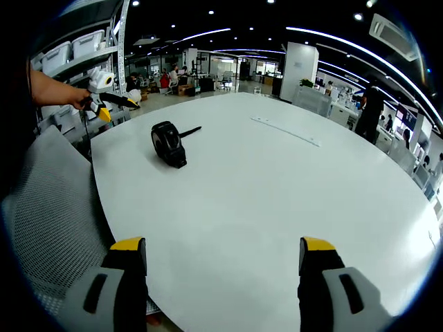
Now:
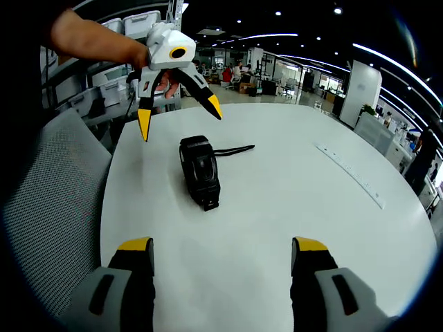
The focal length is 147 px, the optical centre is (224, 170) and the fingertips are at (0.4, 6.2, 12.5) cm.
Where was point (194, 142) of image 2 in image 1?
[162, 124]
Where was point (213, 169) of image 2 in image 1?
[178, 138]
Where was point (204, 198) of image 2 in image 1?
[176, 158]
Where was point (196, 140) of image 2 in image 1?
[163, 123]
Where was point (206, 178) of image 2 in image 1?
[175, 144]
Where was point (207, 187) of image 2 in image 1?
[177, 150]
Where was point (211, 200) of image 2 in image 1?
[181, 160]
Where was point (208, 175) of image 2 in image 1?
[175, 142]
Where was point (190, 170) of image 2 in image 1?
[164, 141]
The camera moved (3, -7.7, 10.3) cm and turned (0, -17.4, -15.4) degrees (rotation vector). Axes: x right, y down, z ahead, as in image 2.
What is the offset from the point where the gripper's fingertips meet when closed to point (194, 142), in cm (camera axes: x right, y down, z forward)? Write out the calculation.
Match in image 1: (162, 124)
Lens distortion: too large to triangulate
Depth by eye: about 19.7 cm
Right of the camera: about -4.1 cm
Down from the camera: about -3.9 cm
From the fingertips = (right, down, depth) - fingertips = (-4.1, -3.9, 19.7) - (0.4, 6.2, 12.5) = (-4.5, -10.1, 7.2) cm
Between the fingers? no
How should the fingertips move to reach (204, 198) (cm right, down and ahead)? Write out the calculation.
Match in image 1: (176, 158)
Lens distortion: small
Without the rotation = (176, 158) rotated by (0, 17.4, 15.4) degrees = (226, 153)
Disparity in y = 153 - 198 = -45 px
Pixels from centre = 153 - 170 = -17 px
Depth = (focal length * move down - pixels from centre * move ahead) / disparity = (147 * (-7.7) - (-17) * 10.3) / (-45) = (-1131.9 - (-175.1)) / (-45) = -956.8 / (-45) = 21.3 cm
Right of the camera = (x - centre x) * depth / focal length = (204 - 224) * 21.3 / 147 = -2.9 cm
Down from the camera = (y - centre y) * depth / focal length = (198 - 170) * 21.3 / 147 = 4.1 cm
From the fingertips = (right, down, depth) - fingertips = (-2.9, 4.1, 21.3) - (0.4, 6.2, 12.5) = (-3.3, -2.1, 8.8) cm
Between the fingers? no
